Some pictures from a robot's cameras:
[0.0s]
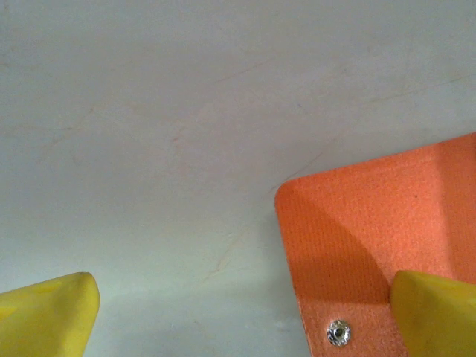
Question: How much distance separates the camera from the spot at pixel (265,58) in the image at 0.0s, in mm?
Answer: about 114 mm

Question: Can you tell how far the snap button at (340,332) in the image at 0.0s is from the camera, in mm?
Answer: about 91 mm

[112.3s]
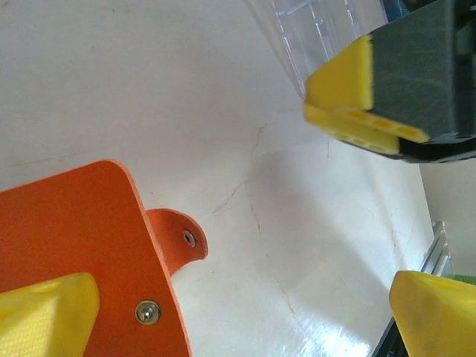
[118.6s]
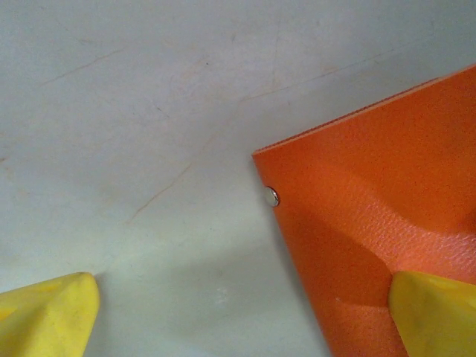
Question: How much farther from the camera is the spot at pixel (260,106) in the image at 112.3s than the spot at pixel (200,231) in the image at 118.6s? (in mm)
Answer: 140 mm

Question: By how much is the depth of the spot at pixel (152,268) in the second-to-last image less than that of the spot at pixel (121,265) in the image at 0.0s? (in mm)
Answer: 39 mm

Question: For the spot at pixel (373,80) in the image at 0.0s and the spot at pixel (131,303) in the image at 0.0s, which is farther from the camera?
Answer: the spot at pixel (131,303) in the image at 0.0s

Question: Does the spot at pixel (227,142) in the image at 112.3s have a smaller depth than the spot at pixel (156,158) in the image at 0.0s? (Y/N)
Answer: N

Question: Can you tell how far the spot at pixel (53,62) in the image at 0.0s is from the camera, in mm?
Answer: about 133 mm

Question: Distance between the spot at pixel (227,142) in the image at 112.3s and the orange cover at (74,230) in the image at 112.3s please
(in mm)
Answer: about 128 mm

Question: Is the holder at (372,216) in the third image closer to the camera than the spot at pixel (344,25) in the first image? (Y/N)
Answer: Y

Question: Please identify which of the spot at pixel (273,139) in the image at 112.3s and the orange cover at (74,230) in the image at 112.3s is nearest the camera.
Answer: the orange cover at (74,230) in the image at 112.3s

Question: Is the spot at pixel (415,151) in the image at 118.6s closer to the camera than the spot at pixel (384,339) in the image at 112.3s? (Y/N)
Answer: Y

